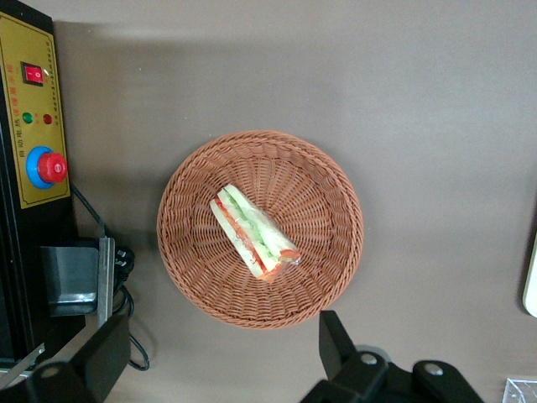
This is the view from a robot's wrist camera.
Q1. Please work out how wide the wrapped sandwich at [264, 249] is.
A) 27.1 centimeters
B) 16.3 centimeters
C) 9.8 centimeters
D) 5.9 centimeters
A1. D)

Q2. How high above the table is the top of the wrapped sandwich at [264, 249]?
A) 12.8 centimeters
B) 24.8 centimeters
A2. A)

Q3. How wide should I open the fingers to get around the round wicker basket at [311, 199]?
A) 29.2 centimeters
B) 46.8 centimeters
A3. A)

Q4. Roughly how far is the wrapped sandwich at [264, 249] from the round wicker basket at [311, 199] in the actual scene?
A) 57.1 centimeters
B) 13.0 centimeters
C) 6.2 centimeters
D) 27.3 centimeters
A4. B)

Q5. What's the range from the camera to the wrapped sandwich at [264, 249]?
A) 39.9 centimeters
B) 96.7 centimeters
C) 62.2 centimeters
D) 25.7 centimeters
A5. A)

